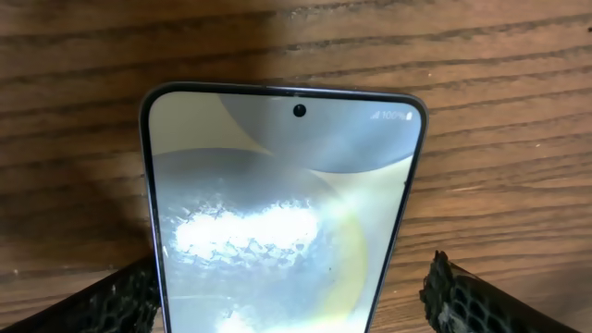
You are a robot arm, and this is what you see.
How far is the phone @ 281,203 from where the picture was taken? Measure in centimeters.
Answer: approx. 8.9 cm
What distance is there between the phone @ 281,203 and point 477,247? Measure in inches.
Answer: approx. 3.6 in
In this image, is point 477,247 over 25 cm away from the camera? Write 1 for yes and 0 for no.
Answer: 0
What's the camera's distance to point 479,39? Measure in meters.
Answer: approx. 0.085 m
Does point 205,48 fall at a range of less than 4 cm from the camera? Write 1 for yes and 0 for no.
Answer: 0
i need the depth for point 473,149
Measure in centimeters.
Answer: approx. 10.2 cm
